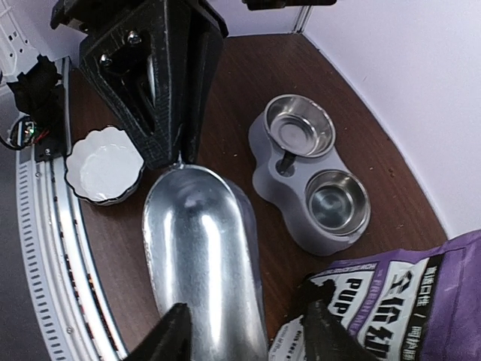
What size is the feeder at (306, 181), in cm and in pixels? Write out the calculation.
Physical span ≈ 28.5 cm
Edges: (267, 103), (341, 251)
Span in the image = √((341 − 267)² + (251 − 103)²) = 165 px
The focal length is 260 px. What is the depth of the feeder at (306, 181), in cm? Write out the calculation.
Depth = focal length × physical span / span in the image = 260 × 28.5 / 165 = 44.9 cm
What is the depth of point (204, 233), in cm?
11.4
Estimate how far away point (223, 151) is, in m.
0.46
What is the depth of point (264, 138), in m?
0.44
